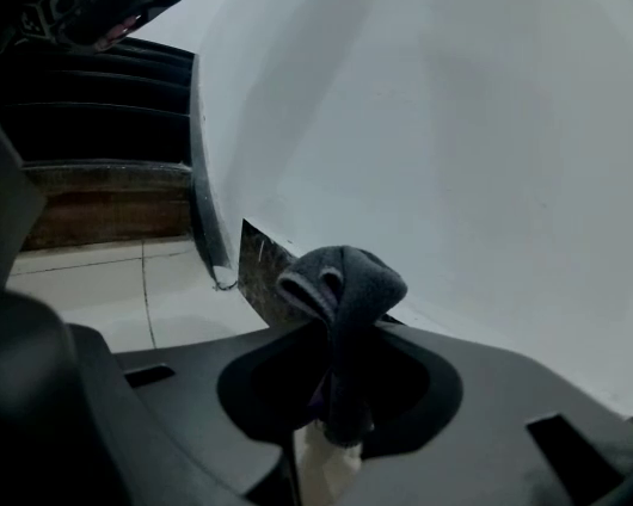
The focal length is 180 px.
**Question:** Let me know the depth of point 217,146. (in mm) Tell me briefly.
**Answer:** Judging by eye, point 217,146 is 326 mm from the camera.

**Question:** Now determine: point 209,238 or point 481,91, which is farther from the camera? Answer in a sentence.
**Answer:** Between point 481,91 and point 209,238, the one that lies farther from the camera is point 209,238.

**Question:** Let me know the depth of point 380,312. (in mm) Tell me briefly.
**Answer:** In camera coordinates, point 380,312 has a depth of 96 mm.

**Question:** checking depth order, point 282,87 or point 182,224 nearer the camera? Answer in a sentence.
**Answer:** Between point 182,224 and point 282,87, the nearer to the camera turns out to be point 282,87.

**Question:** Find the depth of point 473,321. (in mm) Tell me briefly.
**Answer:** The camera is separated from point 473,321 by 99 mm.

